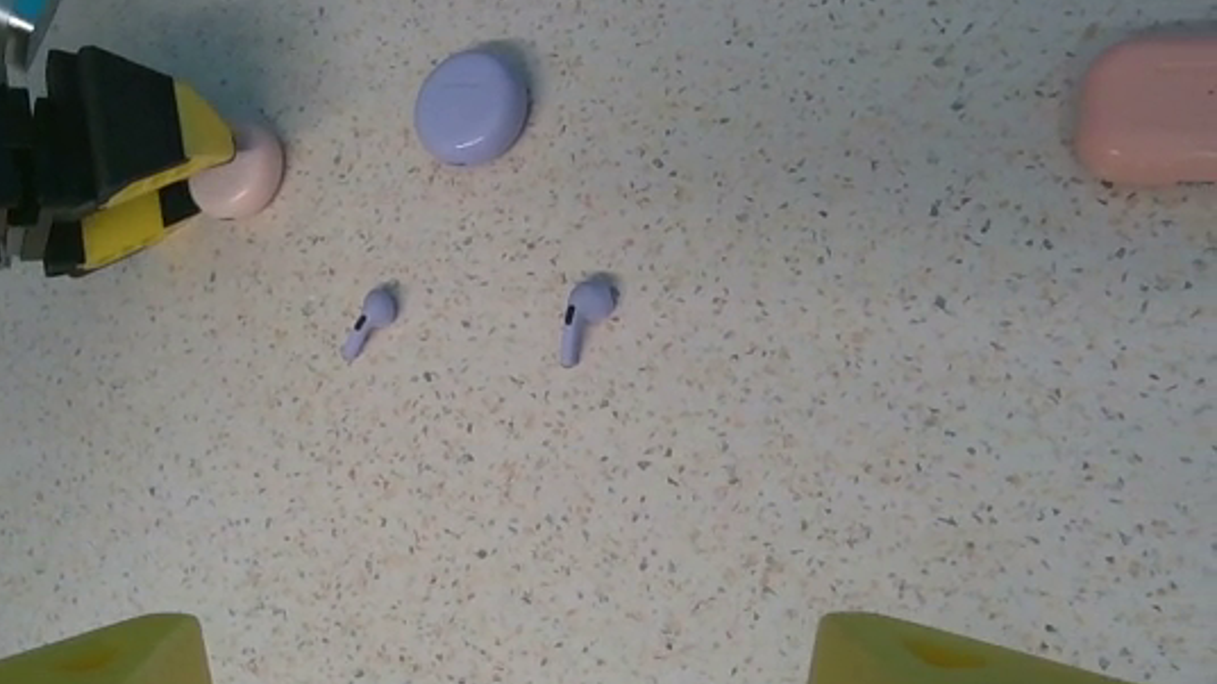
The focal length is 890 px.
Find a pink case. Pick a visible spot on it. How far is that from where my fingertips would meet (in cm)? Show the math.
Where the fingertips would meet: at (506, 657), depth ≈ 9.3 cm
Pink case: at (1150, 92), depth ≈ 25.0 cm
Ahead = object depth - fingertip depth = 25.0 - 9.3 = 15.7 cm
Right of the fingertips ≈ 18.5 cm
Down from the fingertips ≈ -10.2 cm
Distance = √(ahead² + right² + down²) = √(15.7² + 18.5² + (-10.2)²) = 26.3 cm
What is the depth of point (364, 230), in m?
0.395
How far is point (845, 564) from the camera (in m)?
0.278
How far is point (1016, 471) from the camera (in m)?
0.262
